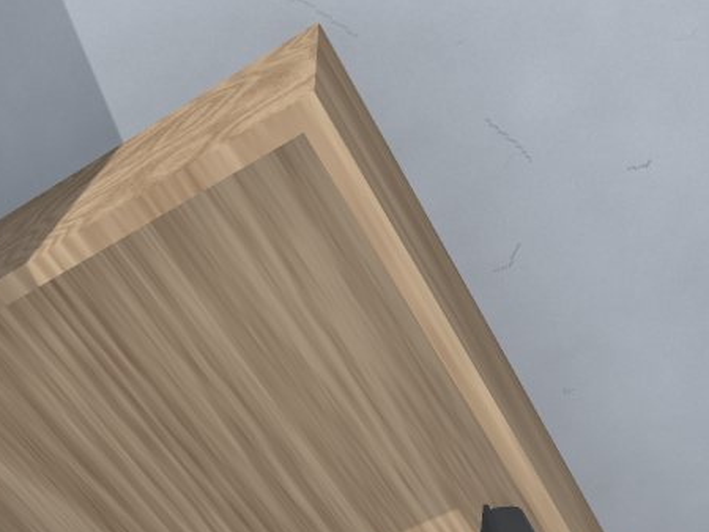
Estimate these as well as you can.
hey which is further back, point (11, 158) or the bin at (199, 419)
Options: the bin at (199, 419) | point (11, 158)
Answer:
the bin at (199, 419)
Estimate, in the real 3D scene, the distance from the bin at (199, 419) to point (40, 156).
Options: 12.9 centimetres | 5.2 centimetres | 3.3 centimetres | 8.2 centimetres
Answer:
8.2 centimetres
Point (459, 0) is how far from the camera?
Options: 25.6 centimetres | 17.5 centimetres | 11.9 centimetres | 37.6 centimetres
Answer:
17.5 centimetres
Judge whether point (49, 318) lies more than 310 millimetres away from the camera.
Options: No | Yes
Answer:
No
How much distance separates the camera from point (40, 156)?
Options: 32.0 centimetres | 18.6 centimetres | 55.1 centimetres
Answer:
18.6 centimetres
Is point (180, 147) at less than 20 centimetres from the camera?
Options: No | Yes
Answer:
Yes
